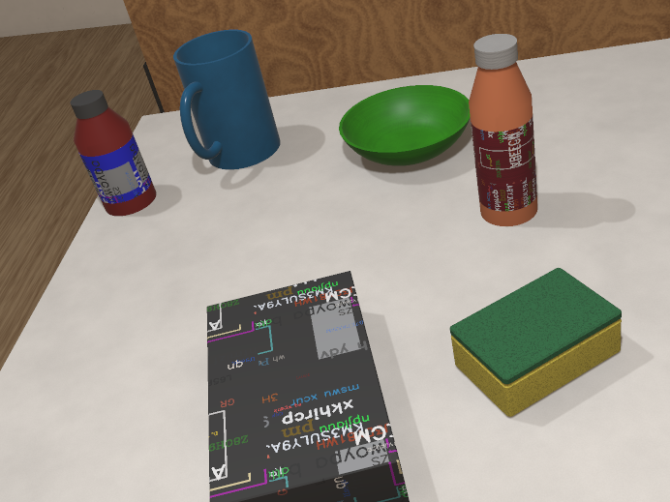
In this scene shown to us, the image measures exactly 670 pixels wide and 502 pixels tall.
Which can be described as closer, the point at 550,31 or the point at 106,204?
the point at 106,204

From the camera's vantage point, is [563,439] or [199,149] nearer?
[563,439]

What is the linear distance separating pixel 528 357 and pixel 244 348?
0.590 ft

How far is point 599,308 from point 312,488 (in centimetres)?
20.8

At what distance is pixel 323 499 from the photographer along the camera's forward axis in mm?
431

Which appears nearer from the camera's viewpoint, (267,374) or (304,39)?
(267,374)

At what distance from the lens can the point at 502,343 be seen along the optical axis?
1.571 feet

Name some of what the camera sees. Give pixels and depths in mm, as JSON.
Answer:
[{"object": "box", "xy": [296, 413], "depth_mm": 462}, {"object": "mug", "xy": [226, 100], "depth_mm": 740}, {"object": "bottle", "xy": [110, 156], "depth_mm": 720}, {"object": "bowl", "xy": [406, 124], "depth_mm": 776}]

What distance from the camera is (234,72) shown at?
729 mm

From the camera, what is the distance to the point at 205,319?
61.0cm

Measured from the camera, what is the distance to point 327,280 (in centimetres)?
55.4

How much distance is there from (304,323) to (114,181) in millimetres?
302

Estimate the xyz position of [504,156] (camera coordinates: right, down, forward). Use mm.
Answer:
(126, -71, 587)

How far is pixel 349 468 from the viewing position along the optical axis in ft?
1.390

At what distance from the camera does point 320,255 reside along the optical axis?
645 millimetres

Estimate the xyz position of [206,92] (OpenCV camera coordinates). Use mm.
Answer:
(-119, -147, 736)

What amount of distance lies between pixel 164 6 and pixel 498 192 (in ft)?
1.733

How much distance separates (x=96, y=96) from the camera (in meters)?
0.709
